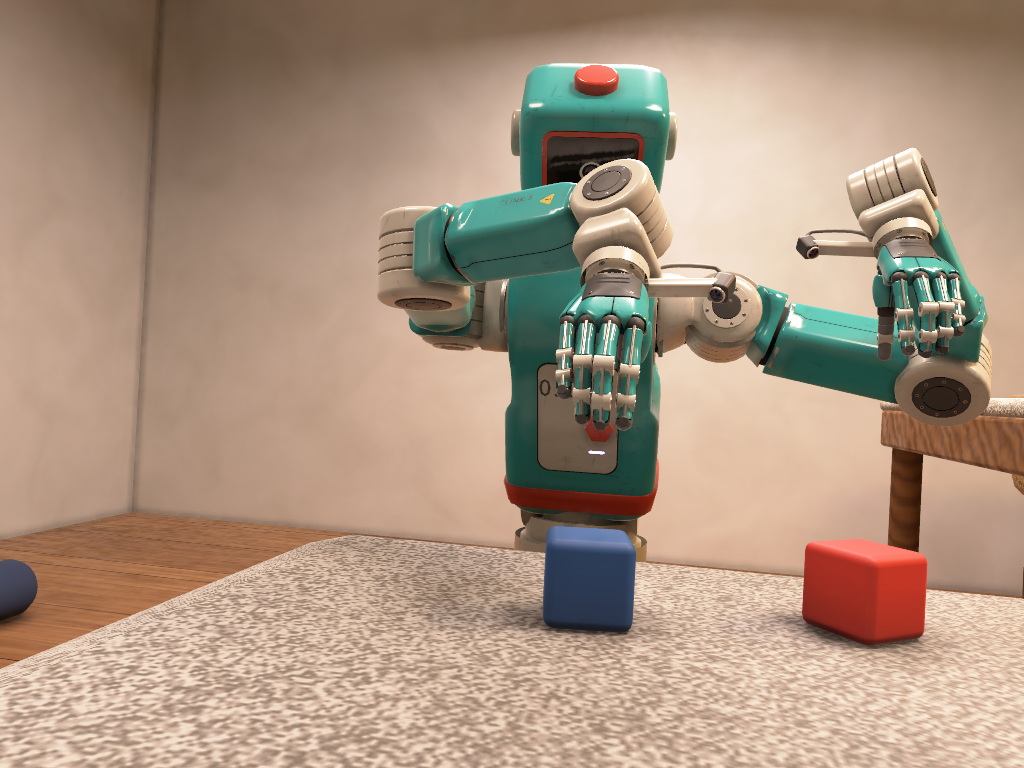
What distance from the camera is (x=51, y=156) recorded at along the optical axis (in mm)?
3192

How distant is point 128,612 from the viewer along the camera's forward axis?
7.263 feet

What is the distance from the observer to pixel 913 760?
0.283 m

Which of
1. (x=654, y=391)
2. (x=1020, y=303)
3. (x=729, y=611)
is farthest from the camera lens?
(x=1020, y=303)

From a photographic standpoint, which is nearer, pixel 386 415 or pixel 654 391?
pixel 654 391

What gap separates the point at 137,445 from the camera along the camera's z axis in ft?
12.416

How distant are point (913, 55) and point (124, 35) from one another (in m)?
3.534

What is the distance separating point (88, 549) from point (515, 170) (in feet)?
7.801

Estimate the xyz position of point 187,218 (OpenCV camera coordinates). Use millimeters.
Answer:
(-1616, -824, 3751)

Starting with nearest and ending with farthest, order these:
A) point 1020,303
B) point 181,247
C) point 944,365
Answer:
point 944,365, point 1020,303, point 181,247

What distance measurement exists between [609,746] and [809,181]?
3.283m

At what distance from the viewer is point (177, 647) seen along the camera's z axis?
1.183ft

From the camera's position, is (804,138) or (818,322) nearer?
(818,322)

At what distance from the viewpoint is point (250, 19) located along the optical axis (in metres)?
3.702

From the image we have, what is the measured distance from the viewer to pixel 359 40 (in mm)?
3585

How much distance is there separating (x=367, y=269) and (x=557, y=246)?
3.130 meters

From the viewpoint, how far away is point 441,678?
1.113 ft

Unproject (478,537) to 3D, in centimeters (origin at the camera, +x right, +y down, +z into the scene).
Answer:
(-15.2, 69.8, 342.5)

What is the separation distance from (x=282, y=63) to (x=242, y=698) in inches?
153.09

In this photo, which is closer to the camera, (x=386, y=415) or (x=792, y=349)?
(x=792, y=349)

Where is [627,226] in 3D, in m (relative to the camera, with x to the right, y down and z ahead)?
(0.073, -0.100, 0.477)

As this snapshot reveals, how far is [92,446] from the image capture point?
3503mm

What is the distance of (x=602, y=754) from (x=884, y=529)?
126.57 inches
